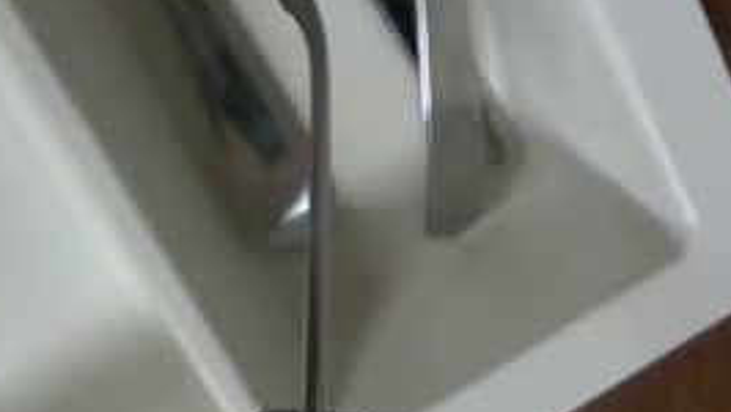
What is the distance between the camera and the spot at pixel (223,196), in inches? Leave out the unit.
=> 8.2
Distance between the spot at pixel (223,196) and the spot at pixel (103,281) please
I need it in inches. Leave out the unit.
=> 1.4
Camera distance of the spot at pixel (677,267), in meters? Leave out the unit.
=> 0.191
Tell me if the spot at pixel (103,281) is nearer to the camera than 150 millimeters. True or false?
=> false
